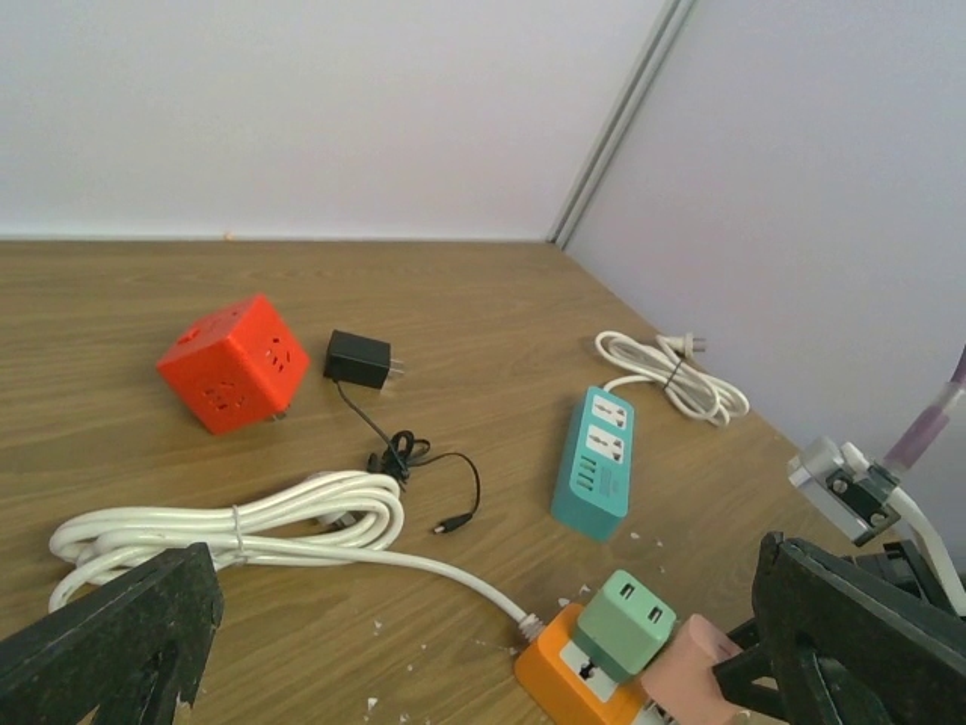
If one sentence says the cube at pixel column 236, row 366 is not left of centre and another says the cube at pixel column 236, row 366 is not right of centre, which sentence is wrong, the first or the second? the first
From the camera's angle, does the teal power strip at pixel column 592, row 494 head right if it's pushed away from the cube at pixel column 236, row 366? yes
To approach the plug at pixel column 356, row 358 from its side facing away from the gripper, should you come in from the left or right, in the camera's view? left
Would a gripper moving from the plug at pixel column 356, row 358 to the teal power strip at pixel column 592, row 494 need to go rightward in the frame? yes
